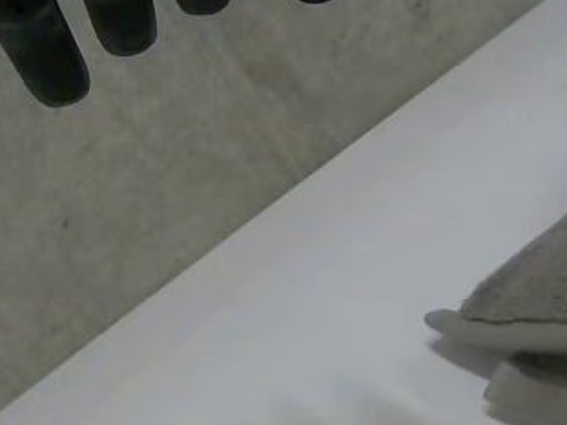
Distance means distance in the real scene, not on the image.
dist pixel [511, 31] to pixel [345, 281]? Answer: 45.7 cm
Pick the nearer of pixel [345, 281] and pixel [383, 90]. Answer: pixel [345, 281]
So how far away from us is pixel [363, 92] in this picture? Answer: 75.5 cm
